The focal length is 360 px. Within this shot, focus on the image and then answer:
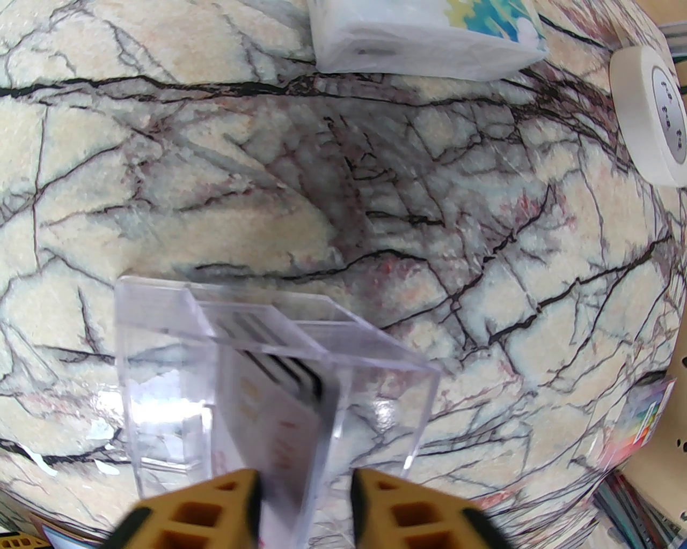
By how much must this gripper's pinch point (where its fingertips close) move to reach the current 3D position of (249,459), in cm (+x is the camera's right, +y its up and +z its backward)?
(-2.0, -0.4, -0.4)

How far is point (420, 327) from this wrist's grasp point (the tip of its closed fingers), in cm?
9.4

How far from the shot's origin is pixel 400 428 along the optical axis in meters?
0.177

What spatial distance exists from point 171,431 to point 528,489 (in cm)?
28.0

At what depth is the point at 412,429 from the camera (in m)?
0.179

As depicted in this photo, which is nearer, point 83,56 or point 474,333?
point 83,56

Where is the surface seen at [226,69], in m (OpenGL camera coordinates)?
(-0.035, 0.088, -0.130)

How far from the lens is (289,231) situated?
14.8cm

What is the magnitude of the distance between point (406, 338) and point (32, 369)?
198 mm

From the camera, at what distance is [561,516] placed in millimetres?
250

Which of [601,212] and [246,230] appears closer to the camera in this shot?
[246,230]

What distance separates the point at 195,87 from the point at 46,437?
0.685ft

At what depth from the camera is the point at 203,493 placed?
0.225ft

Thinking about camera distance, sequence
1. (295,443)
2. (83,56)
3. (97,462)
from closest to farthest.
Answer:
(295,443), (83,56), (97,462)

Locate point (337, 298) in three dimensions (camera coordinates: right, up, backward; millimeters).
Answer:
(12, -9, -157)

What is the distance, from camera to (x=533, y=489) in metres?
0.218

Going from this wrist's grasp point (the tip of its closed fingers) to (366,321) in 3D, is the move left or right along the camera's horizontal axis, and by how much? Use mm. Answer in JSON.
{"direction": "right", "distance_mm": 23}

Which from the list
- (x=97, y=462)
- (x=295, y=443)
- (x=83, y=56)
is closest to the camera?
(x=295, y=443)

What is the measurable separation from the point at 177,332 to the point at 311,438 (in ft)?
0.304

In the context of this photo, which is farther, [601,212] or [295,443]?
[601,212]

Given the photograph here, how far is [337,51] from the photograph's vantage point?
0.110m

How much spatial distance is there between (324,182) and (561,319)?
6.58 inches

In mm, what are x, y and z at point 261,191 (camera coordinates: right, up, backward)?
(-20, 35, -143)

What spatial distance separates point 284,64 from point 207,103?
0.120 feet

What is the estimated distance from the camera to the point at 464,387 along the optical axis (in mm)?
178

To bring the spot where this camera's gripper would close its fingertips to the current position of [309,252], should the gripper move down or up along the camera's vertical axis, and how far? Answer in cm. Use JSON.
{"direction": "up", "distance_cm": 5.9}

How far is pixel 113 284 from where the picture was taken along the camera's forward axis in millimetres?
142
